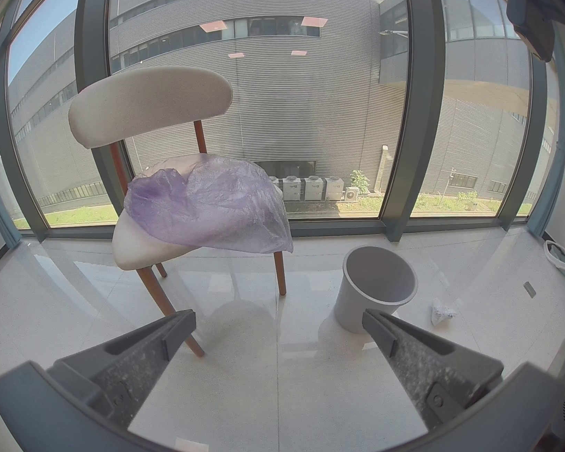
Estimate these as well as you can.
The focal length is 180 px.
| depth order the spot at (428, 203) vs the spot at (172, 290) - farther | The spot at (428, 203) |
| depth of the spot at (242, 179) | 0.409m |
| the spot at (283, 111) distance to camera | 0.707m |
